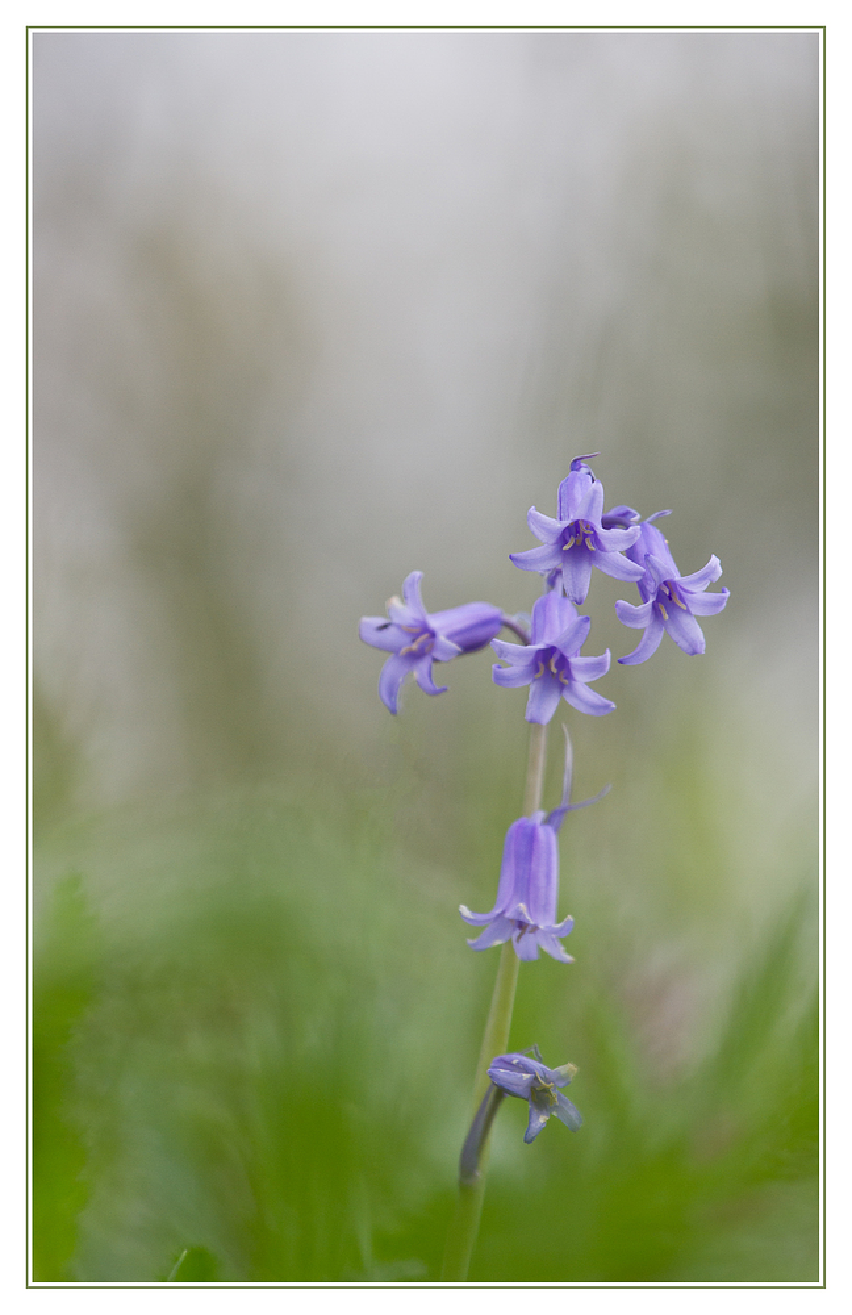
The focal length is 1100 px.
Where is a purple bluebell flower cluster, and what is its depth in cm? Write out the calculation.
Pixel: (548, 691)
Edge pixels: (470, 1185), (580, 459)
Size in pixels = √((580 - 470)² + (1185 - 459)²) = 734 px
Actual size ≈ 12.5 cm
Depth = focal length × actual size / size in pixels = 1100 × 12.5 / 734 = 18.7 cm
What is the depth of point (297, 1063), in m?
0.221
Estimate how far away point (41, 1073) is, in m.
0.229
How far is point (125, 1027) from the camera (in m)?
0.232
